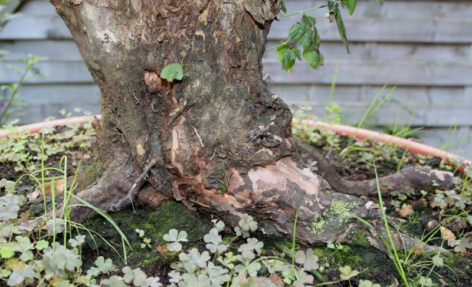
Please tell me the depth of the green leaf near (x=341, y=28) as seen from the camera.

43.7 cm.

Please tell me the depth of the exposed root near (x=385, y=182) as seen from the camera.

51.2 cm.

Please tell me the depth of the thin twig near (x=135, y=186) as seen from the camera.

44.2 cm.

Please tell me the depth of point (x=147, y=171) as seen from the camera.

43.4 cm.

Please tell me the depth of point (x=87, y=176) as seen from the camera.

47.8 cm.

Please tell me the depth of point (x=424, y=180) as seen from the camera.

50.8 cm.

